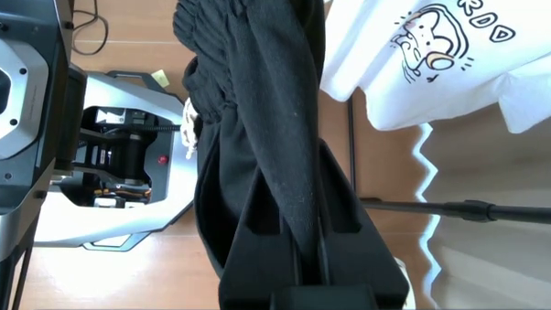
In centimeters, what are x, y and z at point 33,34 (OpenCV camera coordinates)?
(-30.8, -15.4, 36.7)

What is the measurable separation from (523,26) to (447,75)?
0.525ft

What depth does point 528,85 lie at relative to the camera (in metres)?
0.48

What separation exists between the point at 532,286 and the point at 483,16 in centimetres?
72.7

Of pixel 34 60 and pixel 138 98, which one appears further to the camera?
pixel 138 98

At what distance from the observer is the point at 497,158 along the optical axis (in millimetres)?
913

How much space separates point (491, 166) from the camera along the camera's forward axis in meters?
0.93

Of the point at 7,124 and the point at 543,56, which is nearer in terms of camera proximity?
the point at 7,124

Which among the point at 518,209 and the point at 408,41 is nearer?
the point at 518,209

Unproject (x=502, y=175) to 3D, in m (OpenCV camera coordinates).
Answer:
(0.680, 0.060, 0.878)

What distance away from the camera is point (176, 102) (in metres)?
1.01

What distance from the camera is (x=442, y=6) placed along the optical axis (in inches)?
19.50

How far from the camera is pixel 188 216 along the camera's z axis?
1.20 meters

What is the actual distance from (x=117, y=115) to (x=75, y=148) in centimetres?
56.3

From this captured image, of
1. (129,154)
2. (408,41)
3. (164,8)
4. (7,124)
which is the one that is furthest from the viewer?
(164,8)

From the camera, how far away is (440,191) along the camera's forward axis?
45.73 inches

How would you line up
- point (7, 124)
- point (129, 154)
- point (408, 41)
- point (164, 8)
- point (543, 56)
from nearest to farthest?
point (7, 124) → point (543, 56) → point (408, 41) → point (129, 154) → point (164, 8)

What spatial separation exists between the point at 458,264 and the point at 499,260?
0.21m

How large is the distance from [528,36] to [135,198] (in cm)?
109.9

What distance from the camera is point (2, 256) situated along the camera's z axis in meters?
0.31

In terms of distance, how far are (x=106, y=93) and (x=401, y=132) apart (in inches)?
46.09

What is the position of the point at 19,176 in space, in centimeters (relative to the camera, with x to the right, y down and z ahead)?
(-29.9, 2.5, 33.8)

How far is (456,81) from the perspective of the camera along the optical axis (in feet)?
1.88
